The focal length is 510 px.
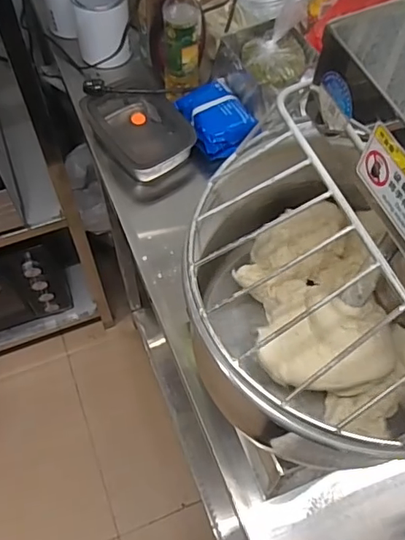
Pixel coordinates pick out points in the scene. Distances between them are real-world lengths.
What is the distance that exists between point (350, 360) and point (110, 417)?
3.537 feet

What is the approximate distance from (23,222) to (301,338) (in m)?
0.685

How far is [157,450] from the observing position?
138.4 cm

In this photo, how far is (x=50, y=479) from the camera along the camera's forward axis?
1370mm

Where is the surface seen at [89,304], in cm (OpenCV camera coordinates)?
(-32.2, 9.7, 144.9)

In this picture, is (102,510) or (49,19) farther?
(102,510)

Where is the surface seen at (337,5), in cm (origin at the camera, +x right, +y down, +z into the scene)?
(23.8, -46.8, 89.4)

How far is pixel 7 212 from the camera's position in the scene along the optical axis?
3.109 ft

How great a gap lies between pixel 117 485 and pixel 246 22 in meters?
1.146

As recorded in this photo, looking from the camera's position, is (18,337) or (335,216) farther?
(18,337)

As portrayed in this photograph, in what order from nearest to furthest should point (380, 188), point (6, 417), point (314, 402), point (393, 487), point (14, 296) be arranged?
point (380, 188), point (314, 402), point (393, 487), point (14, 296), point (6, 417)

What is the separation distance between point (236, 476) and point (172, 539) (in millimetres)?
793

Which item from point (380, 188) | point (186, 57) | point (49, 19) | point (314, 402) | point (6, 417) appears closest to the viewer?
point (380, 188)

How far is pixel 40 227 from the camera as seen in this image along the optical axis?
1032 millimetres

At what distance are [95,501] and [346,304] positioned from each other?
1.110 m

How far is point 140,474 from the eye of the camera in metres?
1.362

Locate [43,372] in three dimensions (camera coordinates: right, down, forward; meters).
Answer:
(-0.457, 0.295, 1.465)

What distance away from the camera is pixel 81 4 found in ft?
2.830

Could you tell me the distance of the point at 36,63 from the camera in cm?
122.9

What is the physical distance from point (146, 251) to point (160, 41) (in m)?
0.361

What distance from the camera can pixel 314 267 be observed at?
1.881 ft

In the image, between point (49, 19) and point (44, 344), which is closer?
point (49, 19)

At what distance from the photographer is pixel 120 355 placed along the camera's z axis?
146.6 cm
